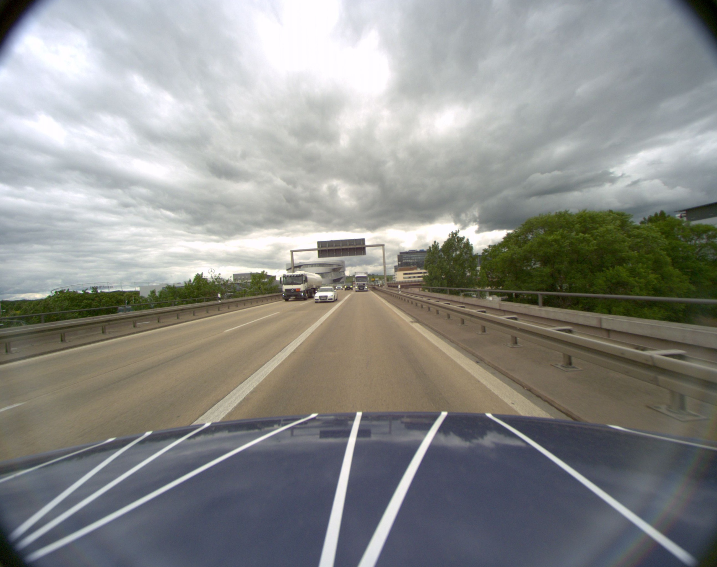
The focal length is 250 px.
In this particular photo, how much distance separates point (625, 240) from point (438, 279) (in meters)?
27.7

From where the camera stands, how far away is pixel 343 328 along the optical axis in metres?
9.62

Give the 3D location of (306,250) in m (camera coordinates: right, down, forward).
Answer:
(-8.84, -5.91, 41.49)

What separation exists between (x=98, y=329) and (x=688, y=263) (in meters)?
68.4

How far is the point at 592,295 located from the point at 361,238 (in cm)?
3534

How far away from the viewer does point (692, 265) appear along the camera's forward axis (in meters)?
39.2

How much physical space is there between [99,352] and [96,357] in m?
0.75

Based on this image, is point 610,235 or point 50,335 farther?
point 610,235

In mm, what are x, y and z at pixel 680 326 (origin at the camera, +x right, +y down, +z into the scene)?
(55370, 6927, 43451)

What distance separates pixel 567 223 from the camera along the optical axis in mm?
37868

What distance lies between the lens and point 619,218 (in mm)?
38443

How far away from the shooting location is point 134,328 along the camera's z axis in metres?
11.2

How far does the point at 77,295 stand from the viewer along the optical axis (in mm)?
36328

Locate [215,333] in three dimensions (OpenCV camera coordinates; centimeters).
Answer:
(-577, 188, 1007)

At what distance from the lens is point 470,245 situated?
36.6 m

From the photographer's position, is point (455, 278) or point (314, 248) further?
point (314, 248)

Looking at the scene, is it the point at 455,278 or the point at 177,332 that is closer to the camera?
the point at 177,332

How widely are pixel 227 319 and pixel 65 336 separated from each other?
624 centimetres

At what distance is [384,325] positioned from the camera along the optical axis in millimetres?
9746

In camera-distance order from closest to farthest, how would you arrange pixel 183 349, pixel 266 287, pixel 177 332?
pixel 183 349
pixel 177 332
pixel 266 287

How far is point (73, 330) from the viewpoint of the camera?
28.1 ft

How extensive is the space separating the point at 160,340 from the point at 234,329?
2472 millimetres

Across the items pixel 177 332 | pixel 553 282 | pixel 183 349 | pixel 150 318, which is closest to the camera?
pixel 183 349
